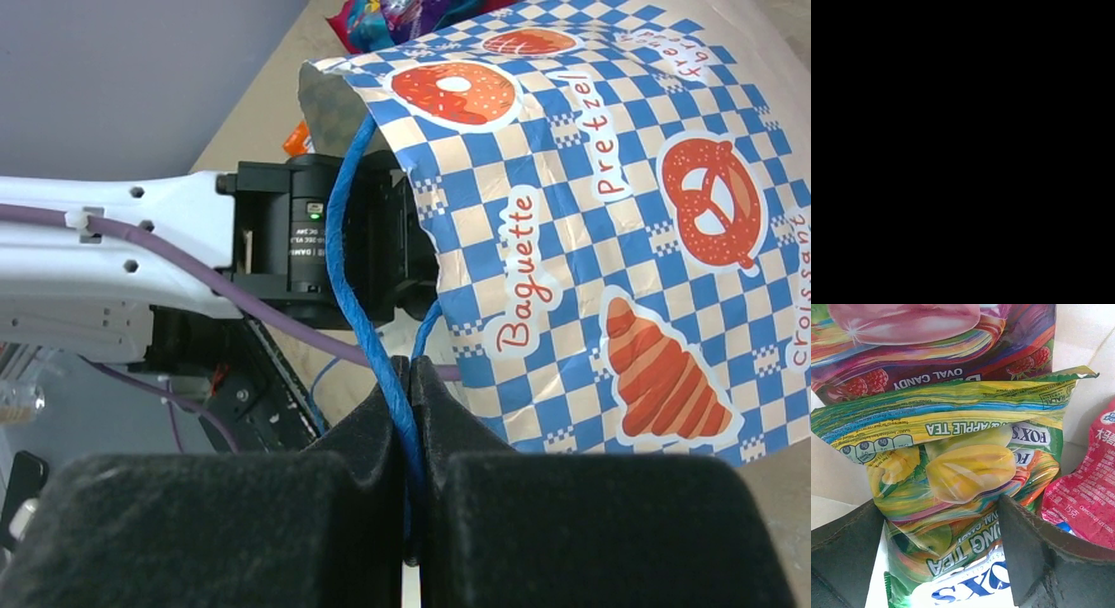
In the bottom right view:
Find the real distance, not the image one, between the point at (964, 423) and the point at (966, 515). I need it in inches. Around 1.8 in.
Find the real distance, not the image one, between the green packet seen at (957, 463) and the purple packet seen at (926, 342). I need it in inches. Around 2.0 in.
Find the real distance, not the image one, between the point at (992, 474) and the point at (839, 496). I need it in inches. Around 4.4 in.
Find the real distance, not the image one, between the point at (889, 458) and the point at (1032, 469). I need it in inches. Around 2.8 in.
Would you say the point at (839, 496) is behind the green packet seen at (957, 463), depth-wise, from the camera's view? Yes.
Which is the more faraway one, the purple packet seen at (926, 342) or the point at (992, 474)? The point at (992, 474), by depth.
